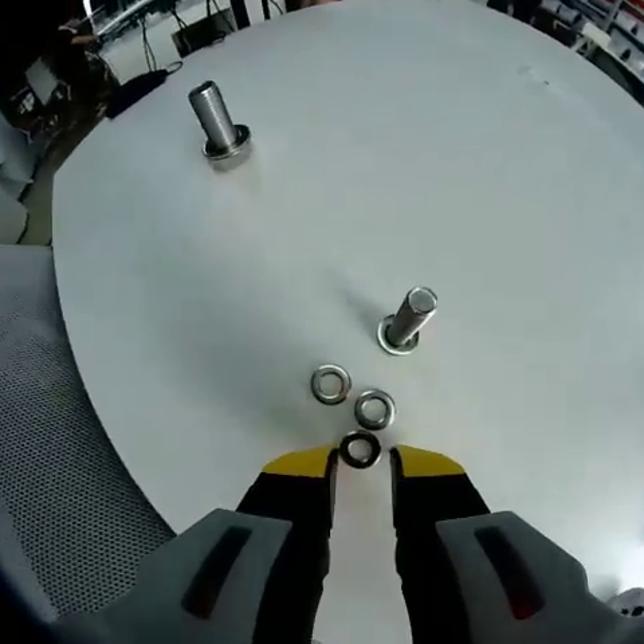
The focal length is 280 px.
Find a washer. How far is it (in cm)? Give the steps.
Pixel: (328, 369)
Endpoints: (310, 384), (350, 384)
Size in the image = 350 - 310 = 40 px
Real size ≈ 1.9 cm
Depth = focal length * real size / size in the image = 280 * 1.9 / 40 = 13.3 cm
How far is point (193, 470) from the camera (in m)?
0.120
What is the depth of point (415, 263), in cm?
14.2
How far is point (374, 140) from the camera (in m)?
0.164
